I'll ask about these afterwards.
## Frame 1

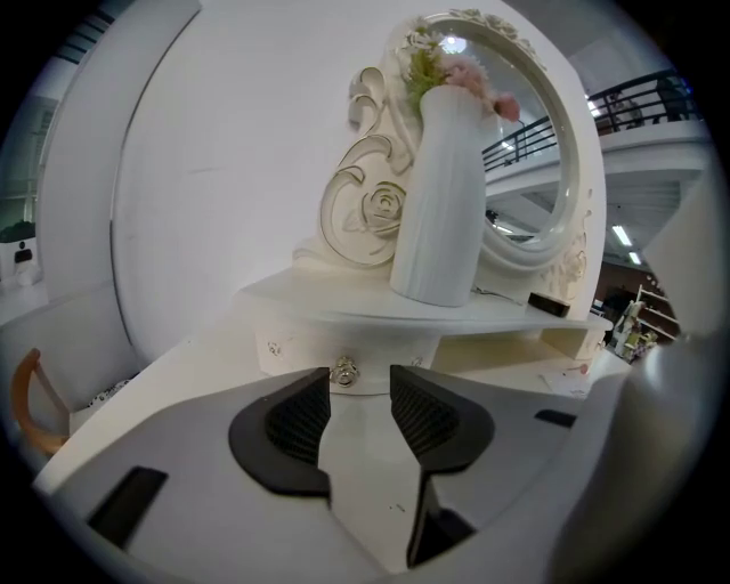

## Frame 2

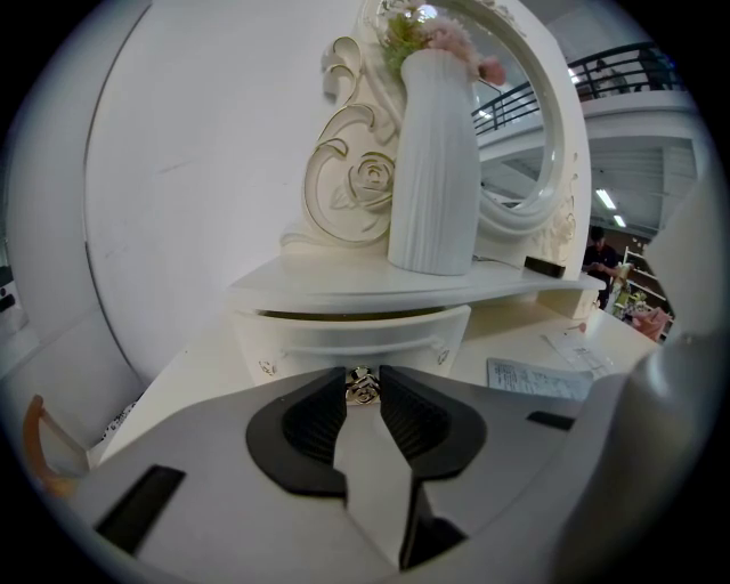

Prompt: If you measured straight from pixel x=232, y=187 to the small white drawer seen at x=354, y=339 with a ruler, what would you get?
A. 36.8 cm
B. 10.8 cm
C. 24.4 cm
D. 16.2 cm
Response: C

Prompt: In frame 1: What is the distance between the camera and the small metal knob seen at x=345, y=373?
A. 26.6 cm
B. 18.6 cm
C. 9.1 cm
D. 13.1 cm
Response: D

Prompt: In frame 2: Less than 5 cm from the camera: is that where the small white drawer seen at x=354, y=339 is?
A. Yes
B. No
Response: B

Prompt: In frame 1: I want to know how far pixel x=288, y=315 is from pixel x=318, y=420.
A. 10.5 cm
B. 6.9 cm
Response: B

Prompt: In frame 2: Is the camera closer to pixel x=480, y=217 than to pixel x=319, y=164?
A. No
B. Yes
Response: A

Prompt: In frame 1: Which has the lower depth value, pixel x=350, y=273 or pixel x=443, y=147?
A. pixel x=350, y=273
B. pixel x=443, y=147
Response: B

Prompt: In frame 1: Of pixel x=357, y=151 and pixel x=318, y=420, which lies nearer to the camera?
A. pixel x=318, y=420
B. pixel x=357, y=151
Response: A

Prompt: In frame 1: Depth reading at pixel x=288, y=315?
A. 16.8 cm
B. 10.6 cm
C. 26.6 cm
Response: B

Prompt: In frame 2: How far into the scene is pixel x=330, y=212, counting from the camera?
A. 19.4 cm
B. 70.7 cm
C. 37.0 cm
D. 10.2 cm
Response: A

